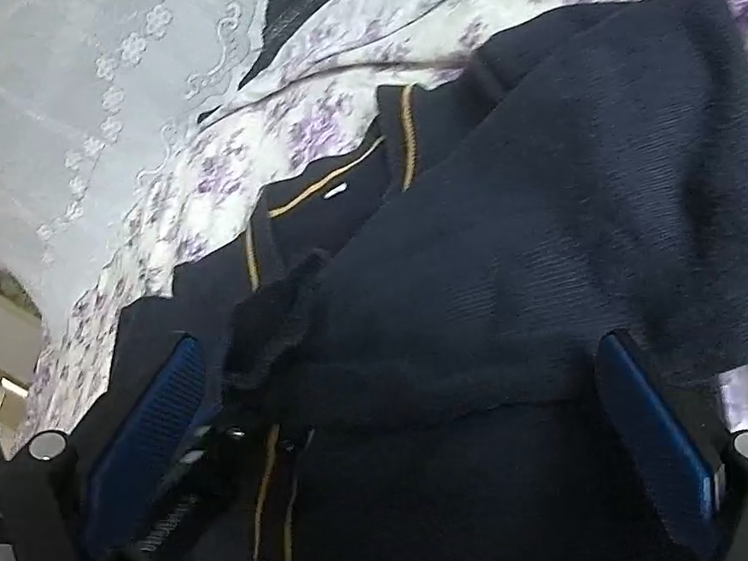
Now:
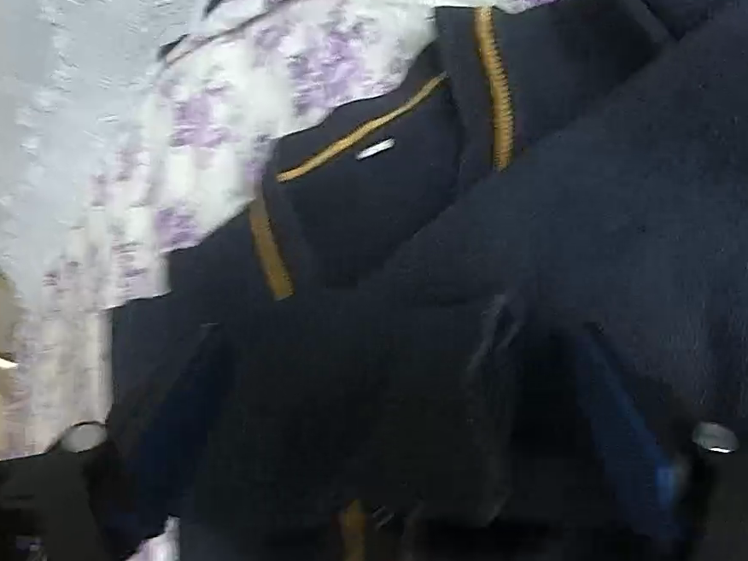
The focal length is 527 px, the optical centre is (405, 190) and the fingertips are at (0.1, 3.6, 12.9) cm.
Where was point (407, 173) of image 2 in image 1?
[354, 208]
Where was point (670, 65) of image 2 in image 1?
[497, 113]
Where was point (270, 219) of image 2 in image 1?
[253, 242]
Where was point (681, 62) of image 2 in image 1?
[504, 110]
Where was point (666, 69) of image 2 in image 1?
[495, 116]
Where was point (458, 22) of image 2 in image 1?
[391, 96]
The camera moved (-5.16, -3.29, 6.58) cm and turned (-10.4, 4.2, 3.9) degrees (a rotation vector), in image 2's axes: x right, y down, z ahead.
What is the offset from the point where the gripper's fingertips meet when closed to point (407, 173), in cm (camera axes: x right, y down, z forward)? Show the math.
Same point in image 1: (354, 208)
Lens distortion: small
Corrected for the turn = (354, 208) rotated by (10.4, -4.2, -3.9) degrees = (312, 116)
Parallax in x = 312 − 407 = -95 px
Pixels from centre = 312 − 405 = -93 px
Depth = (focal length × move right − pixels from centre × move ahead) ÷ parallax = (527 × (-5.16) − (-93) × 6.58) ÷ (-95) = (-2719.32 − (-611.94)) ÷ (-95) = -2107.38 ÷ (-95) = 22.2 cm
Right of the camera = (x − centre x) × depth ÷ focal length = (407 − 405) × 22.2 ÷ 527 = 0.1 cm
Down from the camera = (y − centre y) × depth ÷ focal length = (173 − 190) × 22.2 ÷ 527 = -0.7 cm
From the fingertips = (right, down, depth) − fingertips = (0.1, -0.7, 22.2) − (0.1, 3.6, 12.9) = (0.0, -4.3, 9.3) cm
Is that point where the fingertips would close? no
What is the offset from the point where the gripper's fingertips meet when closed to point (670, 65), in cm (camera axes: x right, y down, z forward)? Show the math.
Same point in image 1: (497, 113)
Lens distortion: too large to triangulate
Depth ≈ 12.4 cm
Right of the camera ≈ 7.0 cm
Down from the camera ≈ -3.3 cm
From the fingertips = (right, down, depth) − fingertips = (7.0, -3.3, 12.4) − (0.1, 3.6, 12.9) = (6.9, -6.9, -0.5) cm
Is that point where the fingertips would close? no
